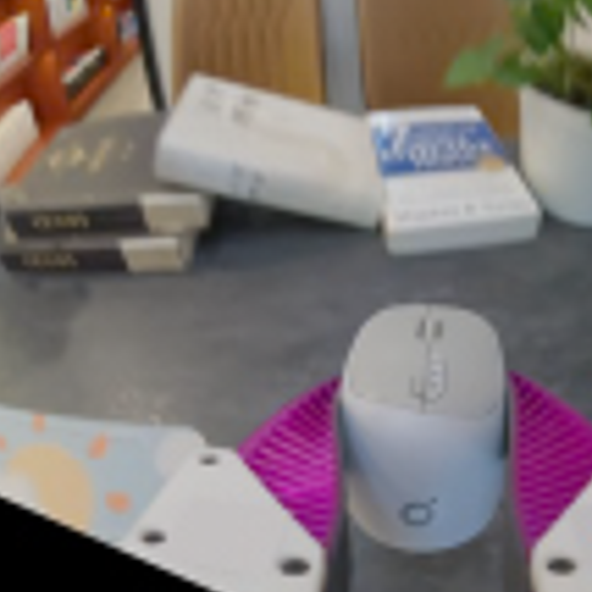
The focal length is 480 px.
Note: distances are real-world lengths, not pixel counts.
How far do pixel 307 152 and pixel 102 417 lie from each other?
0.985 feet

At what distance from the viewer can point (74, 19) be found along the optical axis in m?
2.363

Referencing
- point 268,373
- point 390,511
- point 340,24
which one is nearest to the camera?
point 390,511

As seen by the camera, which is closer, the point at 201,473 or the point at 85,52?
the point at 201,473

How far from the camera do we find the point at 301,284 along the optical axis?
41.4 cm

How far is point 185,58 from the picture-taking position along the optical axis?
116.1 cm

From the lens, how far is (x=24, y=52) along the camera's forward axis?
1.957 metres

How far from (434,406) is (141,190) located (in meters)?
0.374

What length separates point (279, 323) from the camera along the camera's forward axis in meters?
0.389

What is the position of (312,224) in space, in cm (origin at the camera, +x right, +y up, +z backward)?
(1.5, 6.9, -46.5)

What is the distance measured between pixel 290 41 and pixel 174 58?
323mm

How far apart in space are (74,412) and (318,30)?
109.2 cm

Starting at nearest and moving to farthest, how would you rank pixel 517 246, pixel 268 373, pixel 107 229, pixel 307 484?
pixel 307 484 → pixel 268 373 → pixel 517 246 → pixel 107 229

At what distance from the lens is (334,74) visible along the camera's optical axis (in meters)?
1.340

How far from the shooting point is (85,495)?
301 millimetres

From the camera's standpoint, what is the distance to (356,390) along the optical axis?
0.130m

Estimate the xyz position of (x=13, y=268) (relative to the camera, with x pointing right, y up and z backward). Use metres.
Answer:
(-0.320, 0.010, -0.469)

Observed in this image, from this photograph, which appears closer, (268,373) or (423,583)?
(423,583)

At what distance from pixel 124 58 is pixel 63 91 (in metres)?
1.027

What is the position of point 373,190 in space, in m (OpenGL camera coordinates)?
(0.070, 0.096, -0.432)

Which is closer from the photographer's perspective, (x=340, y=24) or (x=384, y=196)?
(x=384, y=196)

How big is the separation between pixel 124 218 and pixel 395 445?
373 mm

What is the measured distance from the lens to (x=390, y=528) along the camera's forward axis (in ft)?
0.473
